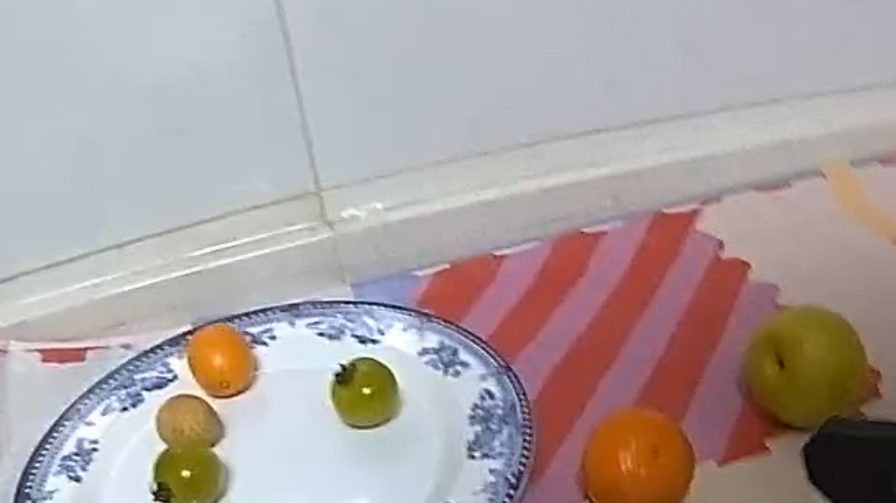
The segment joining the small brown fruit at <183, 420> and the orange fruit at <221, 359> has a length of 44 mm.
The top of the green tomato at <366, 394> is 27 mm above the work surface.
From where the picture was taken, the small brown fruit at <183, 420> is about 352 mm away.
